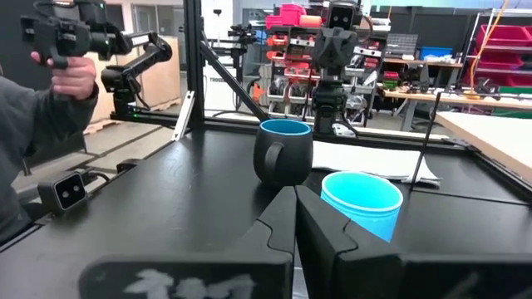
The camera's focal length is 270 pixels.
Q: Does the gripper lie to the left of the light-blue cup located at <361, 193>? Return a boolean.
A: True
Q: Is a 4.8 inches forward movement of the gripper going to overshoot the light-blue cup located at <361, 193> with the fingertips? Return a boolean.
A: False
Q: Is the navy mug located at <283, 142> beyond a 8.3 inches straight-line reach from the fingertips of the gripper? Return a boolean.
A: True
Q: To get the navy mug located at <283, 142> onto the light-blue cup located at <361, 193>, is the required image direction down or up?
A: down
